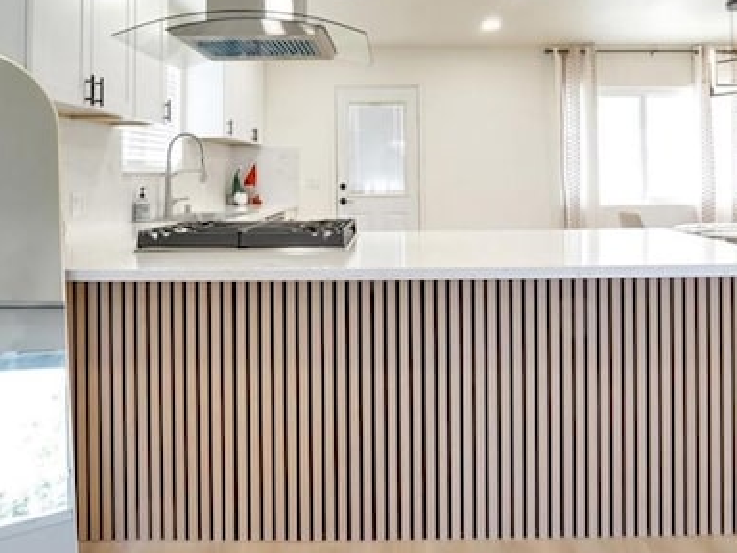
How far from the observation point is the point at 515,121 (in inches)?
254

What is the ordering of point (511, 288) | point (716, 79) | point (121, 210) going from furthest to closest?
point (716, 79), point (121, 210), point (511, 288)

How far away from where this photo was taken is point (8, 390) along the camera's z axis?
5.66ft

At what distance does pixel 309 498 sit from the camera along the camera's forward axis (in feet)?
7.14

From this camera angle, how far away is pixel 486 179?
6537mm

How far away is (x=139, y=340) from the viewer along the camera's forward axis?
213 centimetres

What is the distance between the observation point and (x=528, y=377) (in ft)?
6.96

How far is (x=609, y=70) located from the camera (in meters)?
6.33

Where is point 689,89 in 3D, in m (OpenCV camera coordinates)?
(3.27, -1.90, 6.35)

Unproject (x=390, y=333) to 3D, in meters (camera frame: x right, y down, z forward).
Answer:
(0.07, 0.18, 2.12)

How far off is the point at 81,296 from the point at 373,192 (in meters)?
4.68

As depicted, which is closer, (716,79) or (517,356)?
(517,356)

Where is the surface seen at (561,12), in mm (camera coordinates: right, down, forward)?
(1563, -2136, 5050)

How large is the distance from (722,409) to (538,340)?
64 centimetres

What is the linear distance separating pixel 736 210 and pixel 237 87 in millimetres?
5030

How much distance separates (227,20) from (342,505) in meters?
1.77

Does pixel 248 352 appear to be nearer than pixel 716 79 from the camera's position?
Yes

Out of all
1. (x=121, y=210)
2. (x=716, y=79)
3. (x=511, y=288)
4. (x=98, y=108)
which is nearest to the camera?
(x=511, y=288)

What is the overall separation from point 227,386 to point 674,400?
1.45m

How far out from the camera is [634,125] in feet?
21.2

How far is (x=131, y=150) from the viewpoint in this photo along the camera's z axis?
12.8 feet

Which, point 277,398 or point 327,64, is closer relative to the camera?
point 277,398

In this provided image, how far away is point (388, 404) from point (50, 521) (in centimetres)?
99
